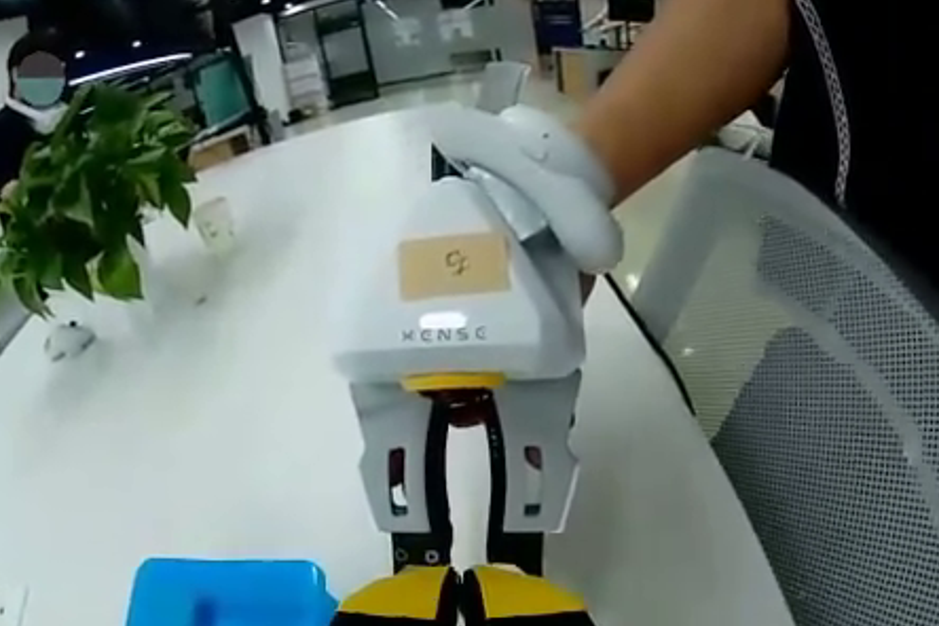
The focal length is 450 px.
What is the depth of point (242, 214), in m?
0.784
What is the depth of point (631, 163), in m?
0.190
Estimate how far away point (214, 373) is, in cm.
40.1
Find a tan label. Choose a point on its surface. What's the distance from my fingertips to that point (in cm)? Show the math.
Where the fingertips would meet: at (470, 575), depth ≈ 11.6 cm
Tan label: at (470, 263), depth ≈ 10.0 cm
Ahead = object depth − fingertip depth = 10.0 − 11.6 = -1.6 cm
Right of the fingertips ≈ -0.1 cm
Down from the fingertips ≈ -8.2 cm
Total distance = √(ahead² + right² + down²) = √((-1.6)² + (-0.1)² + (-8.2)²) = 8.4 cm
